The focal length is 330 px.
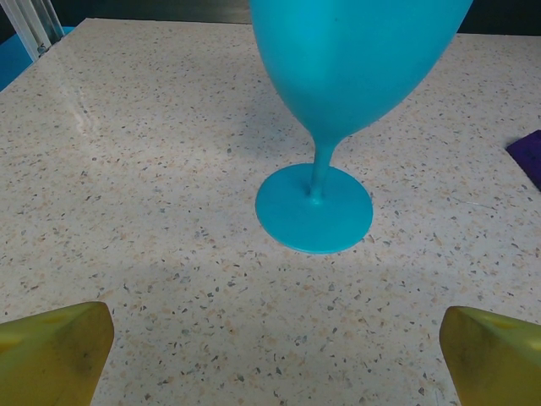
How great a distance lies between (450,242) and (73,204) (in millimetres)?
240

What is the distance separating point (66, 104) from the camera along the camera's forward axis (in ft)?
0.957

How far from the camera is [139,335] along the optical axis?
159mm

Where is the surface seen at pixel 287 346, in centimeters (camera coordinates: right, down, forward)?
(0.8, 6.9, 15.7)

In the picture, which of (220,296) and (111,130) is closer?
(220,296)

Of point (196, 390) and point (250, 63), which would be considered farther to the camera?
point (250, 63)

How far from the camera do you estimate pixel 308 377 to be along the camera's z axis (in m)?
0.148

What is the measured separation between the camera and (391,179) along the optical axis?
0.762ft

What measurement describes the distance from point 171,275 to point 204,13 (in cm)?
36.6

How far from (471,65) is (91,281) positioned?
40.3 centimetres

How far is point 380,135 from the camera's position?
265 millimetres

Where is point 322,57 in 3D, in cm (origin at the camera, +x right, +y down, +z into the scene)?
(1.7, -4.7, 10.7)

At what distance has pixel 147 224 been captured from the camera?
204 mm

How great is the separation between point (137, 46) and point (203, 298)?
32.2cm

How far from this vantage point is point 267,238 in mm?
198

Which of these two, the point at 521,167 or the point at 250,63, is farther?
the point at 250,63

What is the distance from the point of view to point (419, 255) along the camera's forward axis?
0.191m

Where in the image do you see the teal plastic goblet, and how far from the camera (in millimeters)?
(314, 202), 211 millimeters
